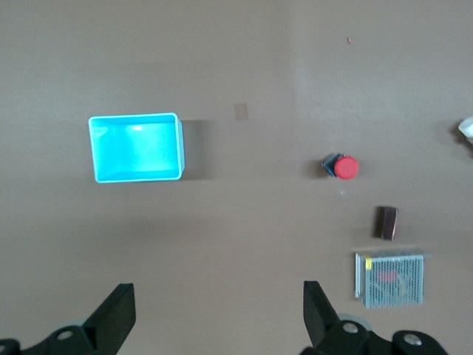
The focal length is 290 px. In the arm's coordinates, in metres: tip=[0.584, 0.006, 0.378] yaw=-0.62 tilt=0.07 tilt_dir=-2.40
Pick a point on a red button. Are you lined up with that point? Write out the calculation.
Red button: pixel (347, 164)
Going straight down, the gripper lands at: (236, 182)
Gap right in the image ~ 0.183 m
Gap up in the image ~ 0.038 m
Image right, in the arm's axes = (cos(yaw), sin(yaw)) = (cos(-0.62), sin(-0.62)) = (0.814, -0.581)
Image up, in the arm's axes = (-sin(yaw), cos(yaw)) = (0.581, 0.814)
Move = gap right * image right + gap up * image up = 0.183 * (0.814, -0.581) + 0.038 * (0.581, 0.814) = (0.171, -0.075) m
New position = tip + move = (0.584, 0.006) + (0.171, -0.075) = (0.755, -0.069) m
Distance to move = sqrt(0.171**2 + (-0.075)**2) = 0.187 m
Lined up (within 0.02 m)? 0.187 >= 0.02, so no
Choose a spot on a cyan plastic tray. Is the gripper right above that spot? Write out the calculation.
Cyan plastic tray: pixel (135, 147)
Going straight down, the gripper lands at: (236, 182)
Gap right in the image ~ -0.186 m
Gap up in the image ~ 0.071 m
Image right, in the arm's axes = (cos(yaw), sin(yaw)) = (cos(-0.62), sin(-0.62)) = (0.814, -0.581)
Image up, in the arm's axes = (-sin(yaw), cos(yaw)) = (0.581, 0.814)
Move = gap right * image right + gap up * image up = -0.186 * (0.814, -0.581) + 0.071 * (0.581, 0.814) = (-0.110, 0.166) m
New position = tip + move = (0.584, 0.006) + (-0.110, 0.166) = (0.474, 0.172) m
Distance to move = sqrt((-0.110)**2 + 0.166**2) = 0.199 m
Lined up (within 0.02 m)? 0.199 >= 0.02, so no
